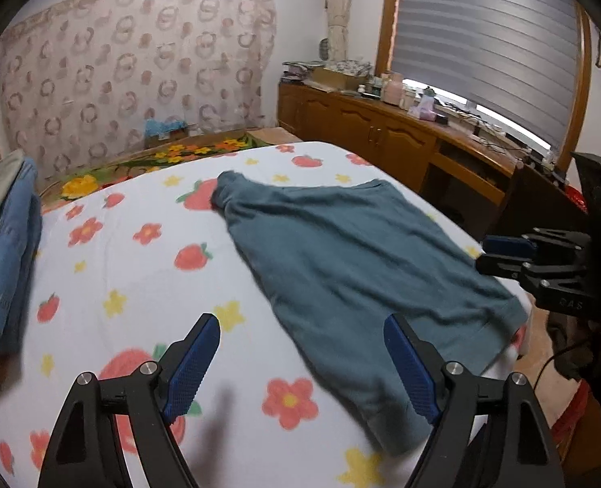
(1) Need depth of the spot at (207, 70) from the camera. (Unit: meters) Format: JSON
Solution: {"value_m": 1.418}
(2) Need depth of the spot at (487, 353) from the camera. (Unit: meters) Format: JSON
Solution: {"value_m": 0.147}
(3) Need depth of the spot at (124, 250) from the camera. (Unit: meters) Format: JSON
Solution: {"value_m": 0.200}
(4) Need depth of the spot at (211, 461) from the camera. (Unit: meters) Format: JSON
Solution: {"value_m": 0.091}
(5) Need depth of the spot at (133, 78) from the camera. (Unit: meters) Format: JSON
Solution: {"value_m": 1.144}
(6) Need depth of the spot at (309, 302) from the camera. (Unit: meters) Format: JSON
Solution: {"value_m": 0.172}
